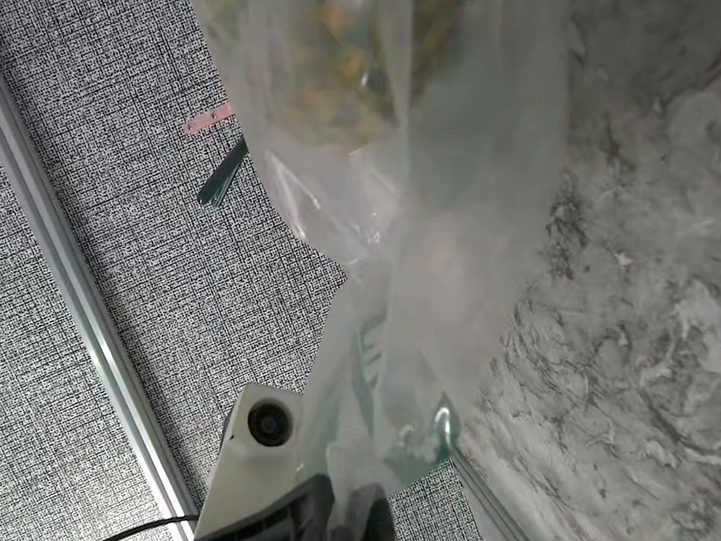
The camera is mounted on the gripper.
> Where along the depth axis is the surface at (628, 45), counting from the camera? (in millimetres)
About 127 mm.
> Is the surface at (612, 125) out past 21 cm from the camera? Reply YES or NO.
NO
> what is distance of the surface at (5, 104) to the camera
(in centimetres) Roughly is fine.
Around 52 cm.
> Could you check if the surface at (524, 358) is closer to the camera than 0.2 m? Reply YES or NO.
NO
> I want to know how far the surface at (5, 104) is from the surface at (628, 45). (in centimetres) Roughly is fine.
I get 65 cm.
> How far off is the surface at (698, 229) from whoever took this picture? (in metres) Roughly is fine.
It's roughly 0.13 m from the lens.
